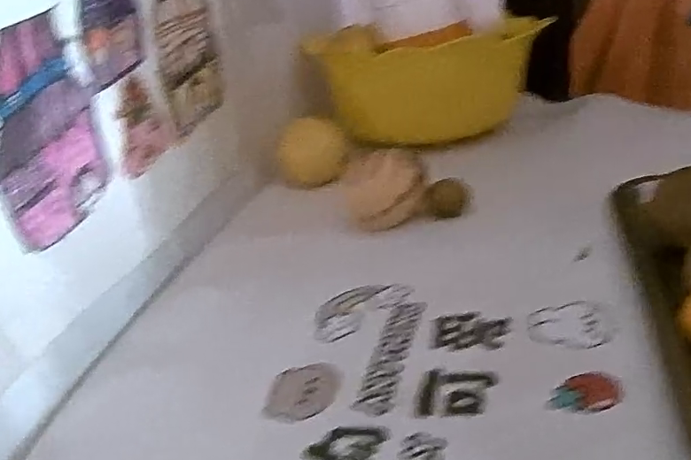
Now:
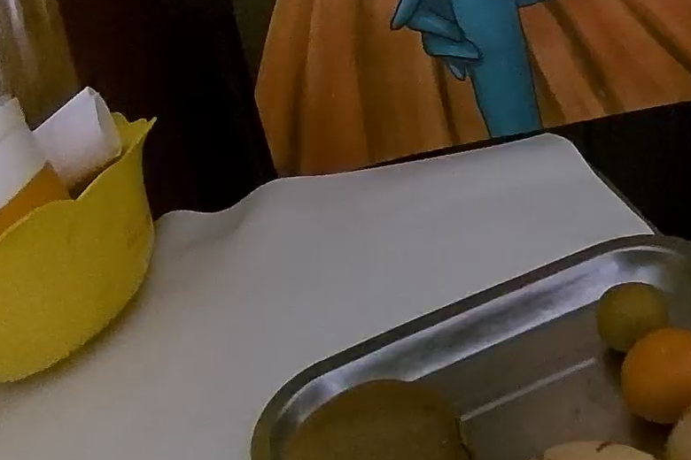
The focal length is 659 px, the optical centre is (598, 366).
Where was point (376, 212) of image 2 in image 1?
[675, 130]
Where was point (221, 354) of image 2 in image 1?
[571, 168]
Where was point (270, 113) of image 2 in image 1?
[580, 57]
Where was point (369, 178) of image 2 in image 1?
[669, 112]
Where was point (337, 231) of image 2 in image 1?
[649, 132]
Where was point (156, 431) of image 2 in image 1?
[525, 189]
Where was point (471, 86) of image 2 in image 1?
out of view
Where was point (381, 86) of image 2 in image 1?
[668, 63]
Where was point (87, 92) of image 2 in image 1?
out of view
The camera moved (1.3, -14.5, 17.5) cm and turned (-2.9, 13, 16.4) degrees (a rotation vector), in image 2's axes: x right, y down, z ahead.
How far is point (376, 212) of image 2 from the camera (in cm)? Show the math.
Same point in image 1: (675, 130)
Lens distortion: too large to triangulate
Depth by eye ≈ 39.1 cm
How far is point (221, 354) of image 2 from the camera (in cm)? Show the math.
Same point in image 1: (571, 168)
Lens distortion: too large to triangulate
Depth by eye ≈ 29.3 cm
